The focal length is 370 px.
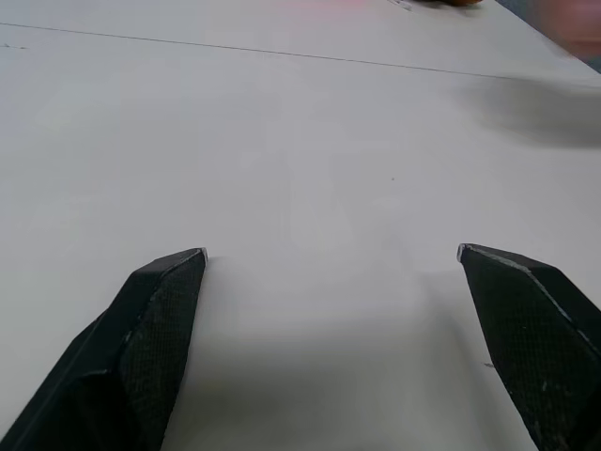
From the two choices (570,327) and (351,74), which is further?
(351,74)

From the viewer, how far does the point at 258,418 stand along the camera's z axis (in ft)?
0.27

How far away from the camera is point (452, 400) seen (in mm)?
90

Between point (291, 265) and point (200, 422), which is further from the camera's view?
point (291, 265)

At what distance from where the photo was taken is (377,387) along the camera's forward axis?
0.09 m

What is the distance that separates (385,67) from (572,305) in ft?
0.64

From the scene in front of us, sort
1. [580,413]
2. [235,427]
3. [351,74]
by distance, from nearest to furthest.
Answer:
[580,413]
[235,427]
[351,74]

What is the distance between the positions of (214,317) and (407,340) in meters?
0.05

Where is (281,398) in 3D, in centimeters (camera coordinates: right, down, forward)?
(-0.4, 4.0, 8.6)

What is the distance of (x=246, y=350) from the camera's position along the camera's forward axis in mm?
92

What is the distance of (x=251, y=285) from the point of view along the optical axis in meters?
0.10

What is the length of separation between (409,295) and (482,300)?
23 mm

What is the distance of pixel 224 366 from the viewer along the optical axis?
8.8cm

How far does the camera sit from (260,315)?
9.9 centimetres

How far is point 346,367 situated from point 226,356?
0.03m

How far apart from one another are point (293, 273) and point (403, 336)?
0.04 meters

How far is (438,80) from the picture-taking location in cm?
22.3

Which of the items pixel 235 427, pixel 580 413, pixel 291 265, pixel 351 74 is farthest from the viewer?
pixel 351 74

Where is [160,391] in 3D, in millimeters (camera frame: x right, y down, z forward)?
(-26, 31, 69)

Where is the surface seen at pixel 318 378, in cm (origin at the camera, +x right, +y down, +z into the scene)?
(0.5, 3.8, 9.1)

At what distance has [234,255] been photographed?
0.11 meters

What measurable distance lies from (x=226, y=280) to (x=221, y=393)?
3.0 cm

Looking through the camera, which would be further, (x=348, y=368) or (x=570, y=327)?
(x=348, y=368)
